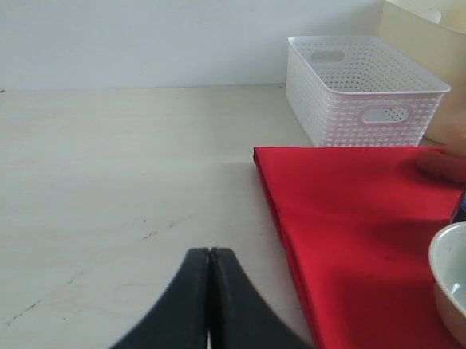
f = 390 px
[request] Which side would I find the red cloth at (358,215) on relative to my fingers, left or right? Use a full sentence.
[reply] Compared with the jaws, the red cloth at (358,215) is off to the right.
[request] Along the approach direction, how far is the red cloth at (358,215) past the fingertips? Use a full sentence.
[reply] Along the gripper's pointing direction, the red cloth at (358,215) lies ahead of the fingertips by 24.9 cm.
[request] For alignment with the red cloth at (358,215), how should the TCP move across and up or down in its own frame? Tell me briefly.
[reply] Shift 14.6 cm right and 10.5 cm down.
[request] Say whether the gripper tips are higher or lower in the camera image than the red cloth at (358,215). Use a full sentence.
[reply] The gripper tips are lower in the camera image.
